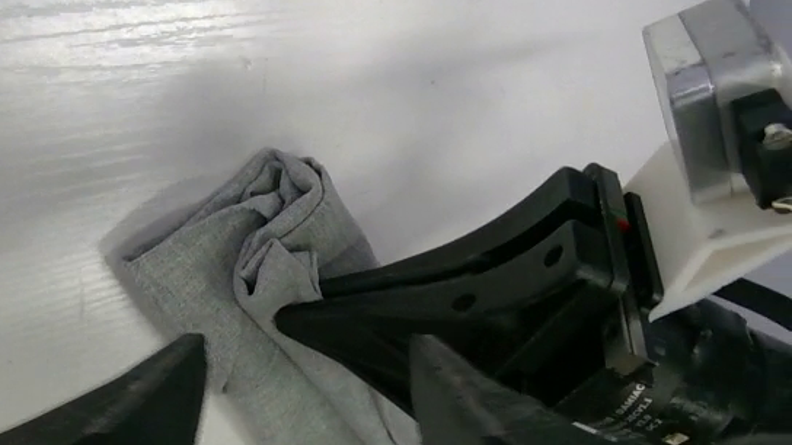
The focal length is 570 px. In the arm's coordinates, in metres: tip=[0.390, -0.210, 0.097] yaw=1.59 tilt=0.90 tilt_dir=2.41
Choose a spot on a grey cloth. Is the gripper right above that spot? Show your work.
Grey cloth: pixel (249, 252)
Spot straight below the gripper: (167, 278)
Error right in the picture ≈ 0.030 m
Error up in the picture ≈ 0.007 m
Picture right, in the arm's axes = (cos(yaw), sin(yaw)) = (cos(1.59), sin(1.59)) = (-0.019, 1.000)
Picture up, in the arm's axes = (-sin(yaw), cos(yaw)) = (-1.000, -0.019)
Move = error right * picture right + error up * picture up = 0.030 * (-0.019, 1.000) + 0.007 * (-1.000, -0.019) = (-0.008, 0.030) m
Target = tip + move = (0.390, -0.210) + (-0.008, 0.030) = (0.382, -0.180) m
Length of the move = sqrt((-0.008)^2 + 0.030^2) = 0.031 m
Lined up (within 0.02 m)? 0.031 >= 0.02, so no
